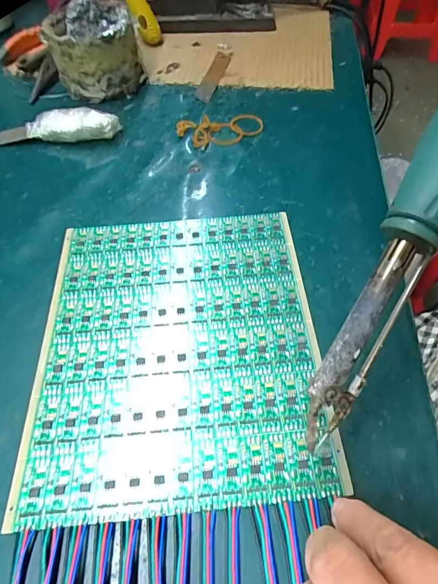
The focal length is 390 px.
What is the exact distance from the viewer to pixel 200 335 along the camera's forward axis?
24.4cm

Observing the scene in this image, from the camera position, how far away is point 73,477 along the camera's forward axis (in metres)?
0.203

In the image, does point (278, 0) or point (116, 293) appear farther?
point (278, 0)

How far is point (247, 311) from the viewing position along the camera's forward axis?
0.253m

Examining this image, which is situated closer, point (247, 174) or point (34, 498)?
point (34, 498)

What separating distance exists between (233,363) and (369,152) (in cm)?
22.8

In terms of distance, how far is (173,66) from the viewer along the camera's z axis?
426mm

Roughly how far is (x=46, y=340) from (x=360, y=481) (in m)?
0.195

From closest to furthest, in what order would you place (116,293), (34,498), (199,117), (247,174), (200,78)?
(34,498) < (116,293) < (247,174) < (199,117) < (200,78)

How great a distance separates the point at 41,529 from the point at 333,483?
140mm

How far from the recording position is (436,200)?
0.544 ft

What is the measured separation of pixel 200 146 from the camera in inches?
13.91

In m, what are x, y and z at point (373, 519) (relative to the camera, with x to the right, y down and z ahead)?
(0.062, 0.090, 0.157)

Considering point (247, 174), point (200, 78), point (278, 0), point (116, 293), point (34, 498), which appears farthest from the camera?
point (278, 0)

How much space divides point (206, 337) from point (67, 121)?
245 millimetres

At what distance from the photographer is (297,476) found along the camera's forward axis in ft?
0.643

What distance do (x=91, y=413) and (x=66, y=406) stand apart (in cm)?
1.5

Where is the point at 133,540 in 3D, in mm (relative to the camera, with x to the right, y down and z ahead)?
(-39, 115, 187)

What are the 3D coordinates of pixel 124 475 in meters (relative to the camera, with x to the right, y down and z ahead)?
(-0.047, 0.091, 0.202)

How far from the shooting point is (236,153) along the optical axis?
343 mm

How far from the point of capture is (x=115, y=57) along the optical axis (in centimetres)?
37.2

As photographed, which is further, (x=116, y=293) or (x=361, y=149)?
(x=361, y=149)

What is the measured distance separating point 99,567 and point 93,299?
0.147 m
